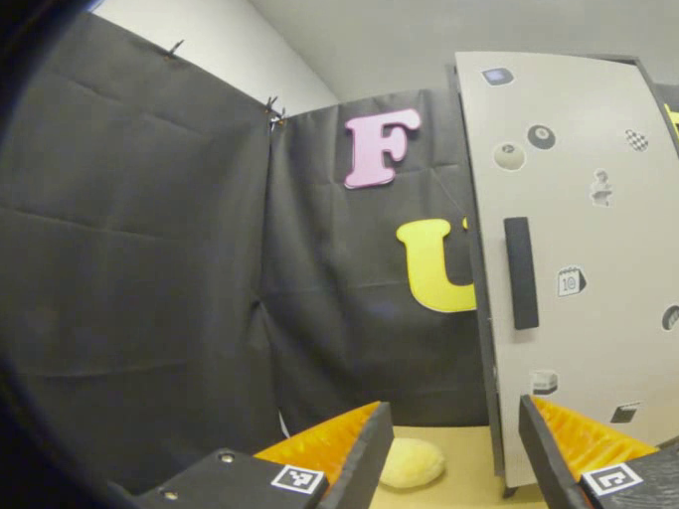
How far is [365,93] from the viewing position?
9.051ft

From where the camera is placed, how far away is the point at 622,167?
1.107ft

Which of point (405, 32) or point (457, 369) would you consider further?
point (405, 32)

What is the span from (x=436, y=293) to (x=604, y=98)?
2.423 feet

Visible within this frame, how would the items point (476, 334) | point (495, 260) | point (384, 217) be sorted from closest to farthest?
point (495, 260) → point (476, 334) → point (384, 217)

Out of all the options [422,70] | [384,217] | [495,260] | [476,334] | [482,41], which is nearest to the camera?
[495,260]

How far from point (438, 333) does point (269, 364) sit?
24.62 inches

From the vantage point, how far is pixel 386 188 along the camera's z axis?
1064 mm

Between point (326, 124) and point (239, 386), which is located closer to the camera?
point (239, 386)

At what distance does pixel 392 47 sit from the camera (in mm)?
2006

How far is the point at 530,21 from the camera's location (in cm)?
134.8

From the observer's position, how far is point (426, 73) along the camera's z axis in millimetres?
2291

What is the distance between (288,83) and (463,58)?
6.453 feet

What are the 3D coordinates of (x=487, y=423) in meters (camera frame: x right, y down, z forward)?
(0.412, 0.625, 0.802)

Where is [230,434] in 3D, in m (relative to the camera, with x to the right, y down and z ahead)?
(-0.425, 0.640, 0.845)

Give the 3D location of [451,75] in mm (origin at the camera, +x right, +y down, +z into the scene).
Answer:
(184, -395, 495)

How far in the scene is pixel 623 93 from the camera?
33.5 centimetres

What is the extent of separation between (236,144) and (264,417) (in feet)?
3.68

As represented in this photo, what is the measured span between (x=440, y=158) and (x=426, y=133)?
14.0cm

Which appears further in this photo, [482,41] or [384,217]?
[482,41]

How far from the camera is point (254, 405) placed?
97.5 centimetres

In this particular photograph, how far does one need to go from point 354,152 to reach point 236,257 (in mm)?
607

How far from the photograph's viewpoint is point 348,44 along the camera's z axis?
2.02 meters
